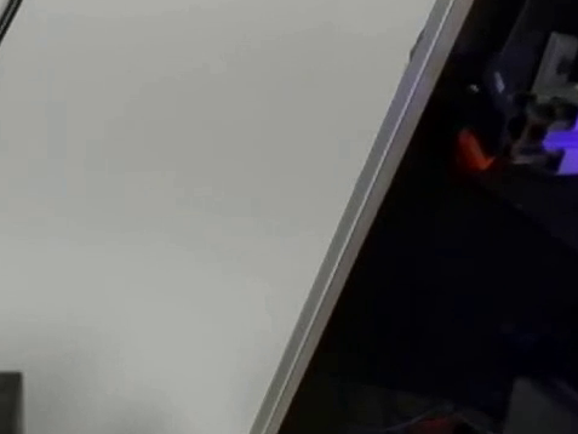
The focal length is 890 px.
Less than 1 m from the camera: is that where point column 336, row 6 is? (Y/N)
Y
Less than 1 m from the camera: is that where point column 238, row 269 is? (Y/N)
Y
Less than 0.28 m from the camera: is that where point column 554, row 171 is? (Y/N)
N
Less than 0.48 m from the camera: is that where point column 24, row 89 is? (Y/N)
Y
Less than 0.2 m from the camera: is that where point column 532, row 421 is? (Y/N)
Y
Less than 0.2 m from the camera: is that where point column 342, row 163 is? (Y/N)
N
